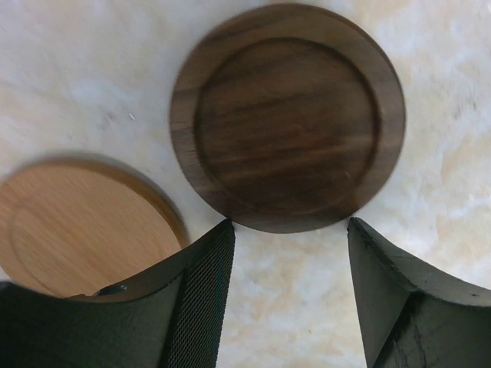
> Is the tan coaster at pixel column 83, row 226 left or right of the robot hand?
Left
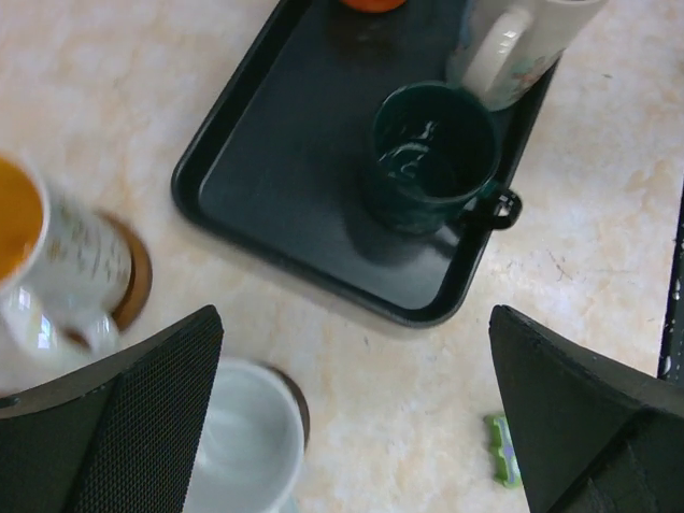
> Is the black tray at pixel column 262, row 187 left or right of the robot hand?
Left
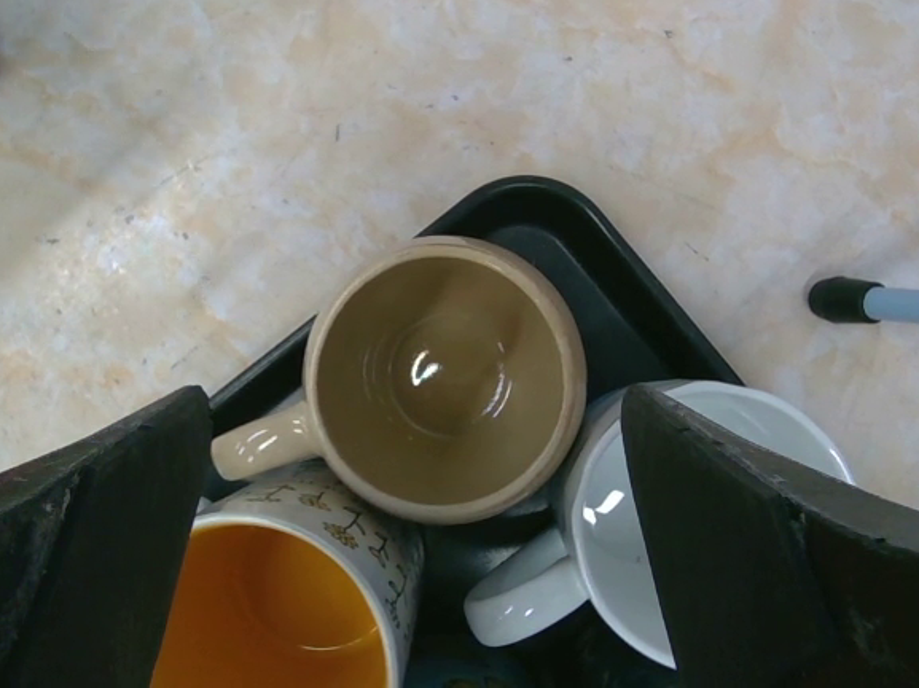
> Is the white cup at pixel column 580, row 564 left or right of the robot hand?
Right
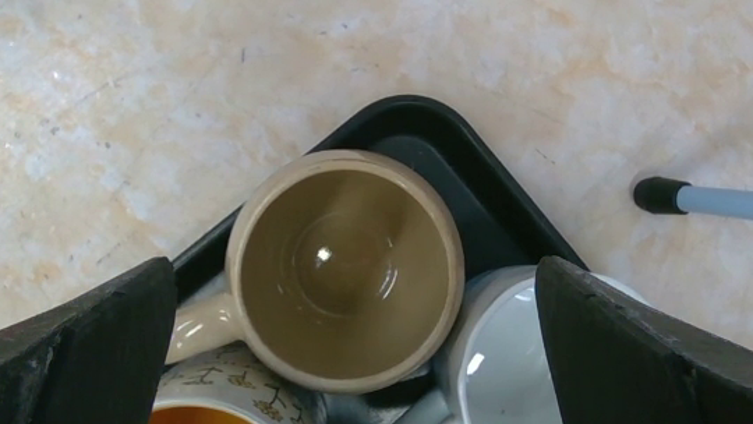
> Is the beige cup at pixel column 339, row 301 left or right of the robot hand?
Left
